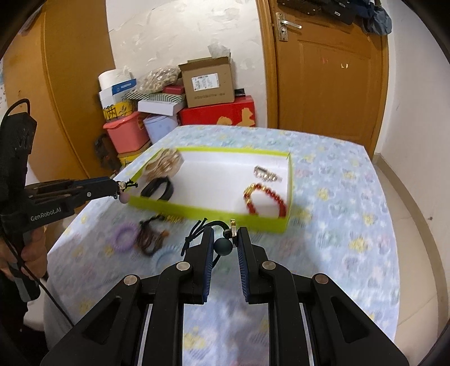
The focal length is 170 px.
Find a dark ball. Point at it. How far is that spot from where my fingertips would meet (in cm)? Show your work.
Where the fingertips would meet: pixel (225, 236), depth ≈ 12.9 cm
Dark ball: pixel (222, 245), depth ≈ 11.4 cm
Forward = object depth - fingertip depth = 11.4 - 12.9 = -1.5 cm
Right of the fingertips ≈ -0.2 cm
Down from the fingertips ≈ 0.3 cm
Total distance = √(forward² + right² + down²) = √((-1.5)² + (-0.2)² + 0.3²) = 1.5 cm
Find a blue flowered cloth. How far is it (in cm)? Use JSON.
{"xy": [339, 233], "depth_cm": 19.1}
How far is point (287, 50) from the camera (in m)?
0.653
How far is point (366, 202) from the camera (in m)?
0.217
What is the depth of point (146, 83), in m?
0.666
